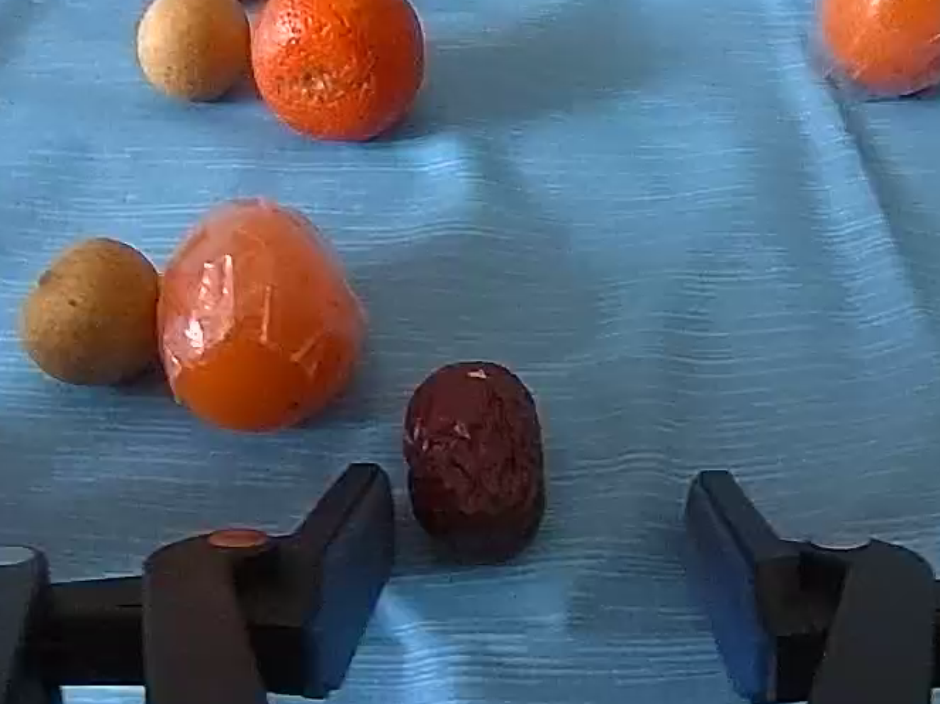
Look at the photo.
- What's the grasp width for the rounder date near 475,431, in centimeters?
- 2.0 cm
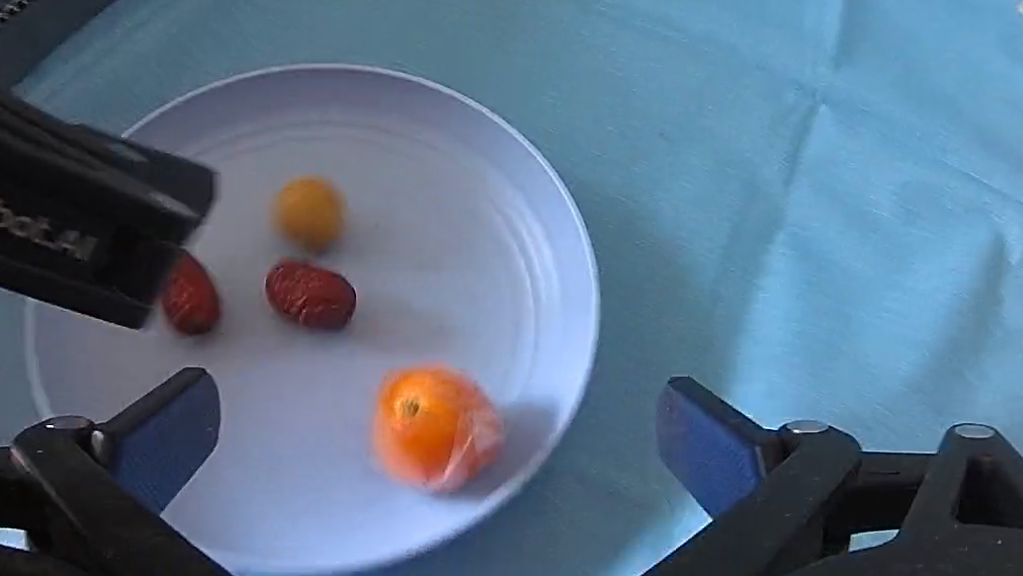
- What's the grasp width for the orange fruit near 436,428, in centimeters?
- 3.8 cm
